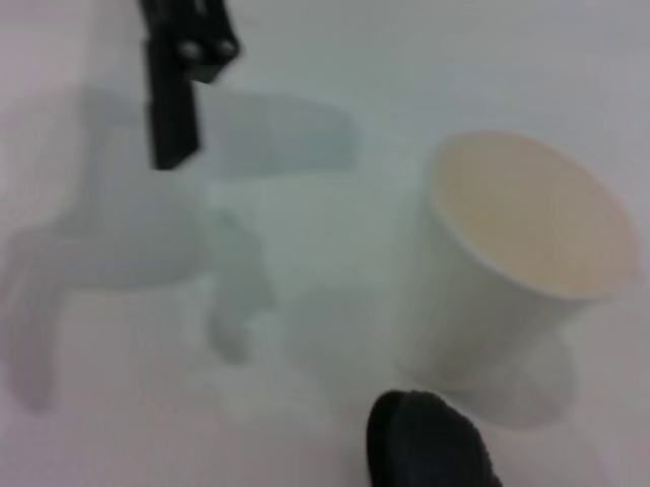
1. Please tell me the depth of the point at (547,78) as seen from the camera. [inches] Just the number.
18.1
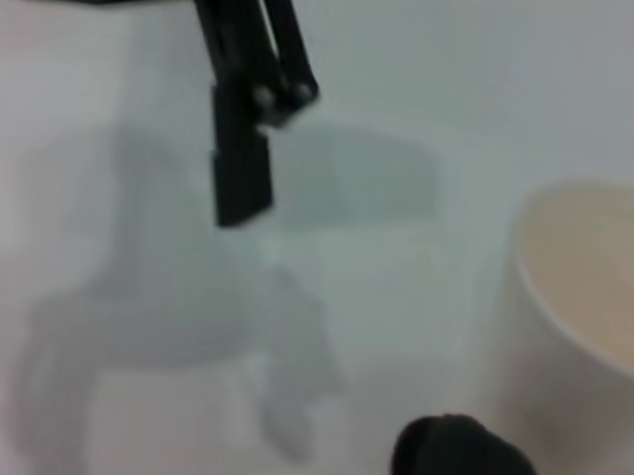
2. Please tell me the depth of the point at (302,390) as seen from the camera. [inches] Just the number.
11.3
